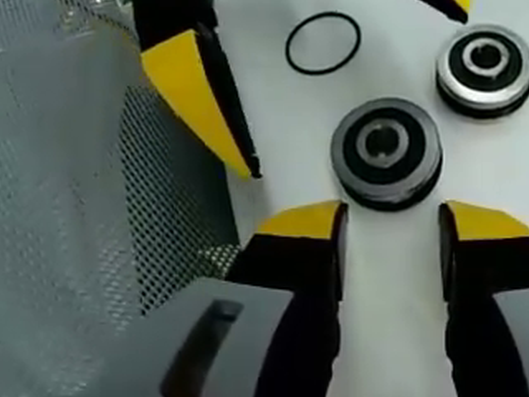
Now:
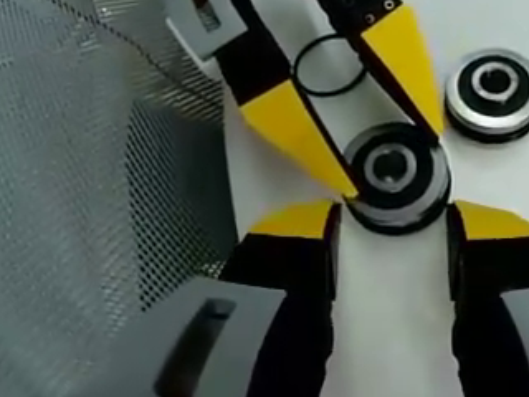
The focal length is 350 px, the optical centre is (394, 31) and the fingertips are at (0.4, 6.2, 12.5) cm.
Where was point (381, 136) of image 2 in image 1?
[373, 112]
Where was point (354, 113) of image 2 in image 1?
[347, 90]
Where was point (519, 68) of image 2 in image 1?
[510, 44]
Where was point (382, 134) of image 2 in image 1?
[374, 110]
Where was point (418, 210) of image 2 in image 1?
[409, 186]
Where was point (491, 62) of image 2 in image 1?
[482, 37]
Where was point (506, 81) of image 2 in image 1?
[497, 57]
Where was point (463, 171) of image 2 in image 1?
[454, 148]
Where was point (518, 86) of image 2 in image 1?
[508, 62]
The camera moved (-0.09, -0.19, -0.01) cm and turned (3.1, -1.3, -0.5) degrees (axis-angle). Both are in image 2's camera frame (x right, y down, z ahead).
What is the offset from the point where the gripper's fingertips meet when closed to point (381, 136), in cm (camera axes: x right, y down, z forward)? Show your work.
In image 1: (373, 112)
Lens distortion: small
With the camera's turn undone = (373, 112) rotated by (-3.1, 1.3, 0.5) degrees = (380, 132)
Shift in y = 132 − 136 = -4 px, too small to triangulate
Estimated depth ≈ 13.2 cm
Right of the camera = (x − centre x) × depth / focal length = (381 − 394) × 13.2 / 350 = -0.5 cm
Down from the camera = (y − centre y) × depth / focal length = (136 − 31) × 13.2 / 350 = 4.0 cm
Offset = (right, down, depth) − fingertips = (-0.5, 4.0, 13.2) − (0.4, 6.2, 12.5) = (-0.9, -2.2, 0.7) cm
Between the fingers? no
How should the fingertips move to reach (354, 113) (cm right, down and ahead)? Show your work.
In image 1: (347, 90)
Lens distortion: small
With the camera's turn undone = (347, 90) rotated by (-3.1, 1.3, 0.5) degrees = (354, 109)
Shift in y = 109 − 113 = -4 px, too small to triangulate
Estimated depth ≈ 16.1 cm
Right of the camera = (x − centre x) × depth / focal length = (354 − 394) × 16.1 / 350 = -1.8 cm
Down from the camera = (y − centre y) × depth / focal length = (113 − 31) × 16.1 / 350 = 3.8 cm
Offset = (right, down, depth) − fingertips = (-1.8, 3.8, 16.1) − (0.4, 6.2, 12.5) = (-2.2, -2.4, 3.6) cm
Between the fingers? no
